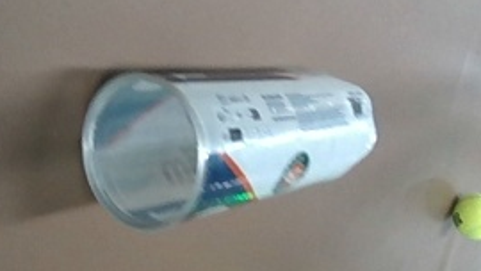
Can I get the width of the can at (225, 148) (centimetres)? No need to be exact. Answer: 7 centimetres.
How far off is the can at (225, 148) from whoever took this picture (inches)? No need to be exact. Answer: 14 inches.
